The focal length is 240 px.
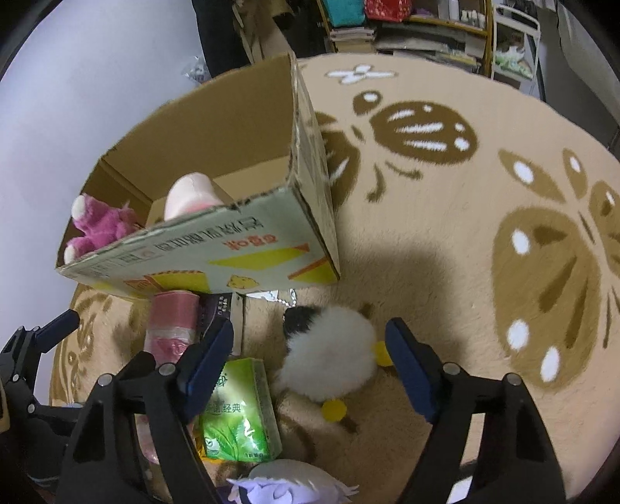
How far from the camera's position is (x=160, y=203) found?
0.260 m

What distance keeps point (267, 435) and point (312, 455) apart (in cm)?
3.8

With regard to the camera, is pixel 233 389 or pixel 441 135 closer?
pixel 233 389

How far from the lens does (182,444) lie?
41 millimetres

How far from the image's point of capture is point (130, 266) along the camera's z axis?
11.6cm

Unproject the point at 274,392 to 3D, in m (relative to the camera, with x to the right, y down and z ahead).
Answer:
(-0.024, 0.096, 0.149)

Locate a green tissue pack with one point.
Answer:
(236, 411)

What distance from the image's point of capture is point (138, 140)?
0.173m

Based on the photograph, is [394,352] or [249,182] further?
[249,182]

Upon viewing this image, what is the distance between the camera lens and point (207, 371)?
0.077 m

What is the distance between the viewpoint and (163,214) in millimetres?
249

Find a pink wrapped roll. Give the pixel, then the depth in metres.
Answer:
(170, 321), 0.145 metres

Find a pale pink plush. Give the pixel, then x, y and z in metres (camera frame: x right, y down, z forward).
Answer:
(190, 193), at (-0.068, -0.037, 0.122)

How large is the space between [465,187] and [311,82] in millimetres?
283

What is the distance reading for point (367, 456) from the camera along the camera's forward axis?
11.4cm

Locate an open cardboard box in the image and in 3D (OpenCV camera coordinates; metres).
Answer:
(248, 248), at (-0.028, -0.004, 0.108)

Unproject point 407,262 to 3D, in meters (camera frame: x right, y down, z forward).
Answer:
(0.070, 0.003, 0.160)

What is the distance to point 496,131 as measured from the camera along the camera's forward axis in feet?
0.591

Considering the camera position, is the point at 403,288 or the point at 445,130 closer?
the point at 403,288

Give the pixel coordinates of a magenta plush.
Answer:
(101, 229)

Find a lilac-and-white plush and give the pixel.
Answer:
(286,481)

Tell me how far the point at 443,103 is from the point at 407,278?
9.10 inches

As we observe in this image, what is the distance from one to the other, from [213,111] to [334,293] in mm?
182
